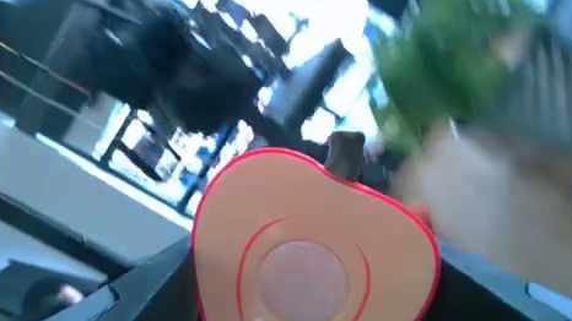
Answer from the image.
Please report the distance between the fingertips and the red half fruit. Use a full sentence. From the fingertips, the distance to the red half fruit comes to 0.8 inches.
